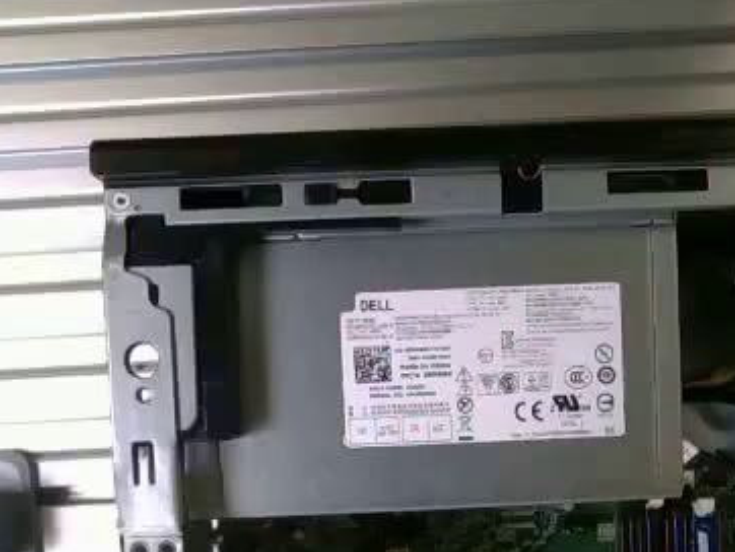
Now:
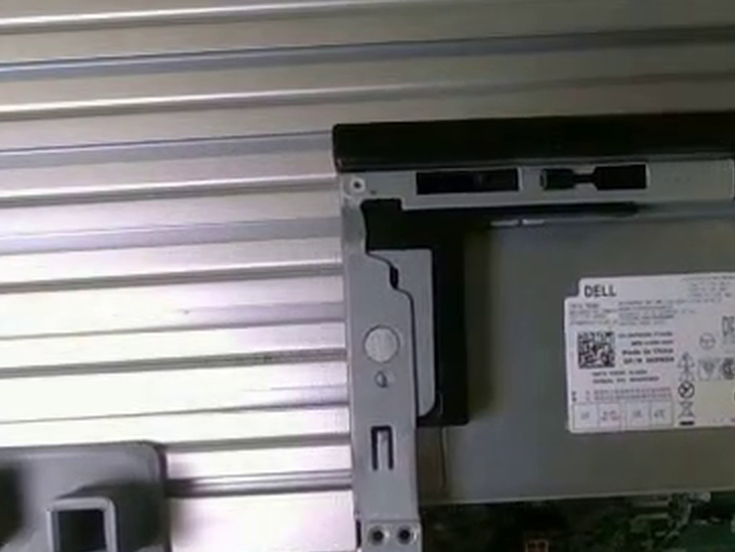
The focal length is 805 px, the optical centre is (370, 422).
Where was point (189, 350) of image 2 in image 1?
[58, 358]
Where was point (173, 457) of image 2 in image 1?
[45, 465]
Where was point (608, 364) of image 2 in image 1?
[385, 378]
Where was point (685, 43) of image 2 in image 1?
[551, 51]
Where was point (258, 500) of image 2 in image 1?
hidden
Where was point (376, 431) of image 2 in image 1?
[137, 446]
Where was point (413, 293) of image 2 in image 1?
[173, 309]
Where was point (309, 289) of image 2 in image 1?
hidden
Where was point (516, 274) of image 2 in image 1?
[292, 289]
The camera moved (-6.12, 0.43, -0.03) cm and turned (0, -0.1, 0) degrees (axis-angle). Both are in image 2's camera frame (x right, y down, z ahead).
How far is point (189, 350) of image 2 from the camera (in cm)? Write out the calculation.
In image 1: (58, 358)
Lens distortion: small
With the camera's turn undone = (58, 358) rotated by (0, 0.1, 0) degrees = (60, 358)
Shift in x = 60 - 189 = -129 px
Pixels from centre = 60 - 370 = -310 px
Depth = (focal length × move right - pixels from centre × move ahead) / shift = (805 × (-6.12) - (-310) × (-0.03)) / (-129) = (-4926.6 - 9.3) / (-129) = -4935.9 / (-129) = 38.3 cm
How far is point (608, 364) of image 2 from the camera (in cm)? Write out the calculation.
In image 1: (385, 378)
Lens distortion: small
With the camera's turn undone = (385, 378) rotated by (0, 0.1, 0) degrees = (386, 378)
Shift in x = 386 - 608 = -222 px
Pixels from centre = 386 - 370 = 16 px
Depth = (focal length × move right - pixels from centre × move ahead) / shift = (805 × (-6.12) - 16 × (-0.03)) / (-222) = (-4926.6 - (-0.48)) / (-222) = -4926.12 / (-222) = 22.2 cm
